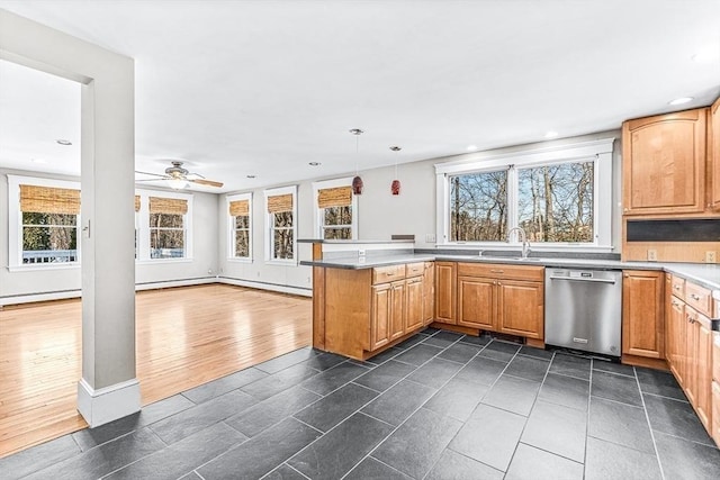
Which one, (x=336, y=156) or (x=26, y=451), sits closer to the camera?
(x=26, y=451)

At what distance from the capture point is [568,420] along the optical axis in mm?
2211

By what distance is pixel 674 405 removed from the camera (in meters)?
2.40

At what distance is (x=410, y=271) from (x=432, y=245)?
137 cm

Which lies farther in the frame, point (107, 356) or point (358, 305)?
point (358, 305)

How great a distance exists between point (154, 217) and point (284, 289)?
3.35 metres

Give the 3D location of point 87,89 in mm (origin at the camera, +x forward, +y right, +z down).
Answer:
(2199, -1748, -966)

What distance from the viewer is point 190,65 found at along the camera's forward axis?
2.43m

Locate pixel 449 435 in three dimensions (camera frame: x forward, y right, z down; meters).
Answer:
(2.06, 0.54, 1.17)

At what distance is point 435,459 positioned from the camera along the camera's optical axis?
6.04 ft

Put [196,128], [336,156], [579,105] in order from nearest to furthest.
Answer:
[579,105]
[196,128]
[336,156]

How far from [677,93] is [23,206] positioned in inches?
353

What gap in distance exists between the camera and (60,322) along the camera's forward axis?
479 cm

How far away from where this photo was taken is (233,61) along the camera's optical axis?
237 centimetres

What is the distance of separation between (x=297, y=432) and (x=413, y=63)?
8.29 ft

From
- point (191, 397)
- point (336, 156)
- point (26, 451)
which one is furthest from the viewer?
point (336, 156)

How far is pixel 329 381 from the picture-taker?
2.81m

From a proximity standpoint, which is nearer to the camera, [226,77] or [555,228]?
[226,77]

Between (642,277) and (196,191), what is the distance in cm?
846

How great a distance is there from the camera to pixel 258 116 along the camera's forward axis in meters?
3.45

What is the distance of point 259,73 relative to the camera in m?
2.54

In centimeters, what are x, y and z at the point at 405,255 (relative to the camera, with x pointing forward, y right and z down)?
(471, 63, 22)

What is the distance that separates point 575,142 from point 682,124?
92 cm
